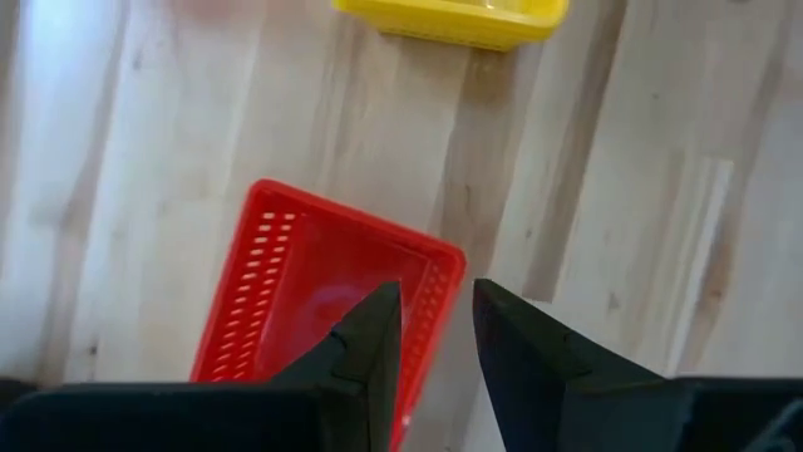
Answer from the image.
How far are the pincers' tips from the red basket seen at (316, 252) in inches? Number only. 6.5
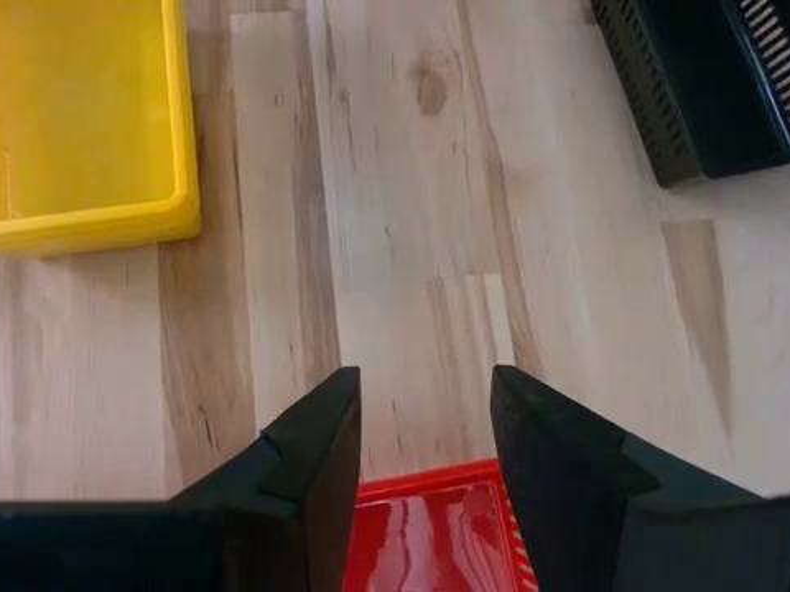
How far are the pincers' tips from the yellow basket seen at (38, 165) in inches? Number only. 10.6
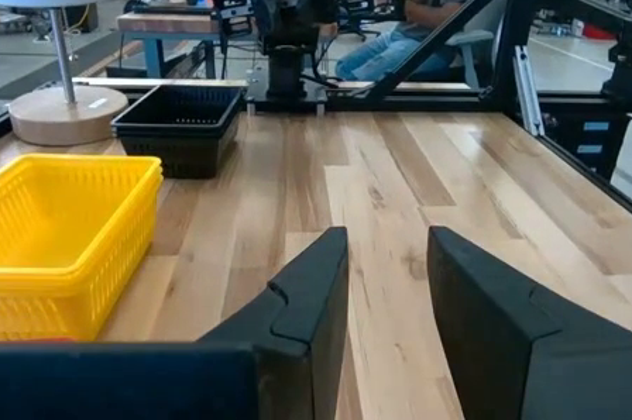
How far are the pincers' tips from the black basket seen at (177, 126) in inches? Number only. 16.5
